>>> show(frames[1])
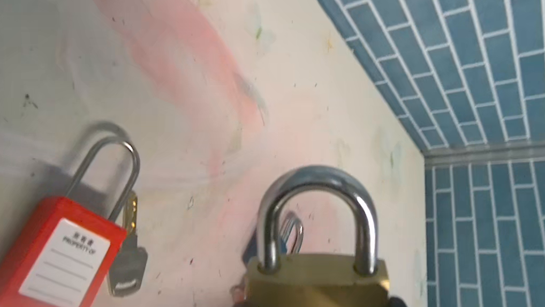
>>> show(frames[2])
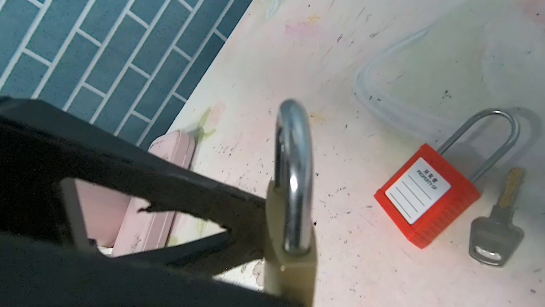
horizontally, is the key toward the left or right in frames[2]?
right

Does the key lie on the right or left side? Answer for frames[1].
left

